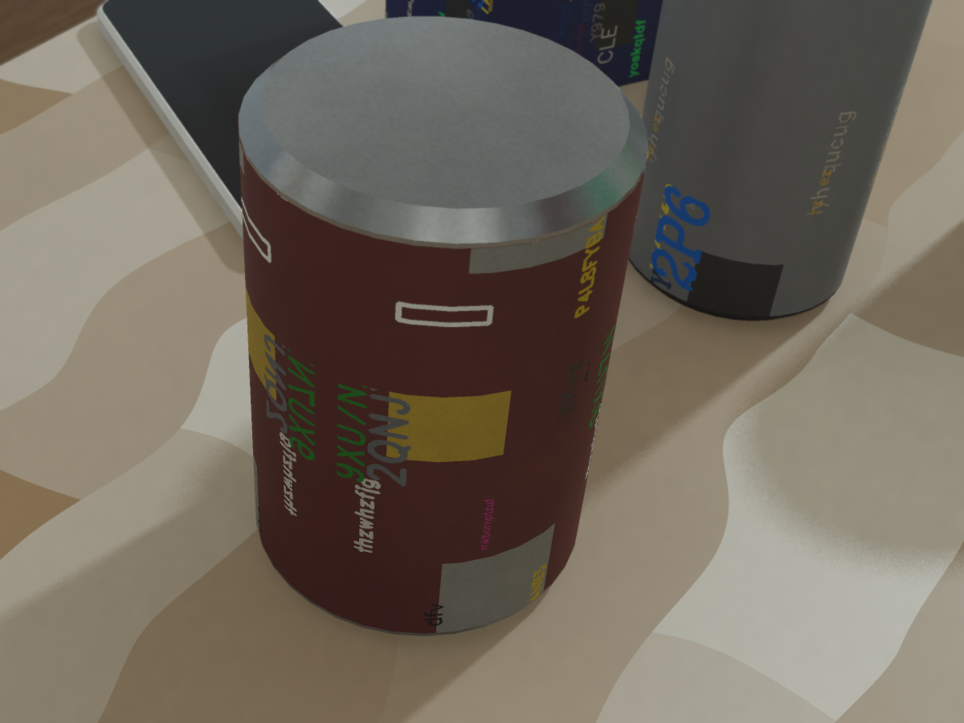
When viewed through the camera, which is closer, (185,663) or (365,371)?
(365,371)

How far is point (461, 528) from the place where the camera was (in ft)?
0.862

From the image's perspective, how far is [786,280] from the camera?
366 mm

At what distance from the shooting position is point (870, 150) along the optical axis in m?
0.348

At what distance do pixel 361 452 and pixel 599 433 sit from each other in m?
0.104

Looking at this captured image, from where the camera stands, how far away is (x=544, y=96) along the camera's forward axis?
246 millimetres

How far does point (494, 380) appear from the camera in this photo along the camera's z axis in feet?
0.783

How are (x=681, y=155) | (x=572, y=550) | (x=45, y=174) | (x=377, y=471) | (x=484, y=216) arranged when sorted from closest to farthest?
(x=484, y=216) < (x=377, y=471) < (x=572, y=550) < (x=681, y=155) < (x=45, y=174)

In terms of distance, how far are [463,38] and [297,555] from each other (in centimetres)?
11.0

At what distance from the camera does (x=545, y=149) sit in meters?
0.233

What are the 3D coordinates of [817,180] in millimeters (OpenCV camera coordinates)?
(86, -46, 345)

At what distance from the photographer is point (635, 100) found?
467mm

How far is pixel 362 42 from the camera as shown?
0.256m

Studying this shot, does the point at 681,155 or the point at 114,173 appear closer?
the point at 681,155

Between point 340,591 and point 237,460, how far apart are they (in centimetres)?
5.8

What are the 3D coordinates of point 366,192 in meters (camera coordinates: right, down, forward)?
(-0.019, -0.027, 0.219)

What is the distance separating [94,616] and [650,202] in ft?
0.597
